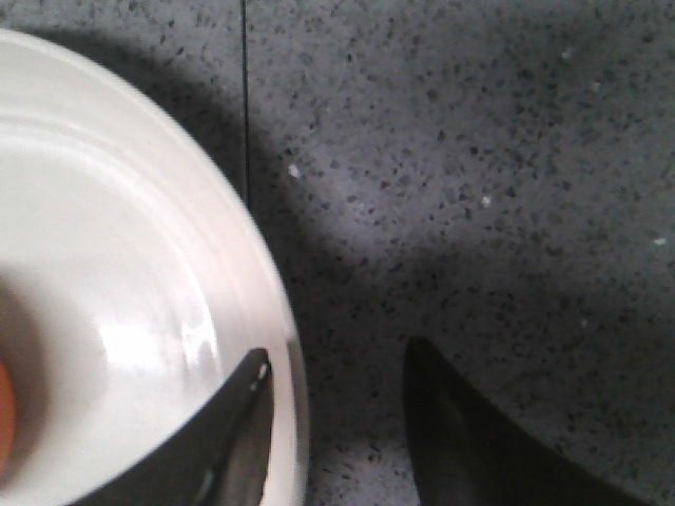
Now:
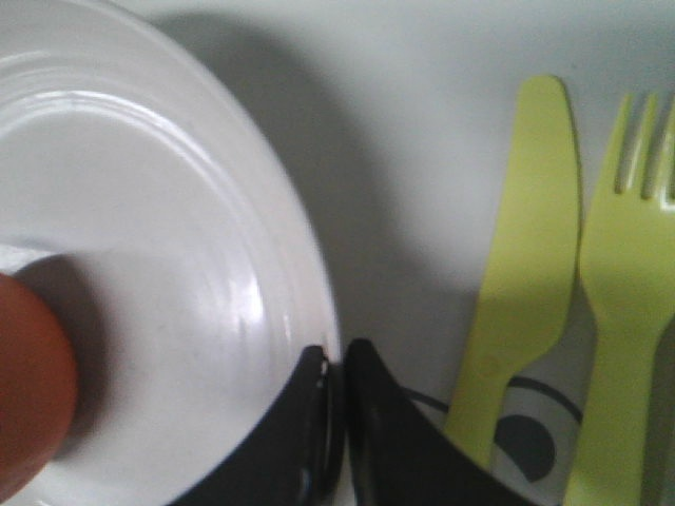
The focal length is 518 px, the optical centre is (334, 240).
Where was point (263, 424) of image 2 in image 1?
on the gripper
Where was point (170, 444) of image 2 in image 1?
out of view
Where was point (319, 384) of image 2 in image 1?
on the gripper
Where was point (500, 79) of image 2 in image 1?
out of view
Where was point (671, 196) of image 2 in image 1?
out of view
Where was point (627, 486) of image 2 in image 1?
out of view
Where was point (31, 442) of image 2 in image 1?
out of view
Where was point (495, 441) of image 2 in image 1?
out of view
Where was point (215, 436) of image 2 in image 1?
out of view
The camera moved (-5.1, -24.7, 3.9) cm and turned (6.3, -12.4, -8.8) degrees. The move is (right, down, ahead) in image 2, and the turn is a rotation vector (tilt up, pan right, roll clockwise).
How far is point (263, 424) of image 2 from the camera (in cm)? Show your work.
Match in image 1: it moves with the camera, so can't triangulate
Estimated depth ≈ 8.2 cm
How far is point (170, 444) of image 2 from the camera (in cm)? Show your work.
Match in image 1: out of view, so can't triangulate
Estimated depth ≈ 16.4 cm
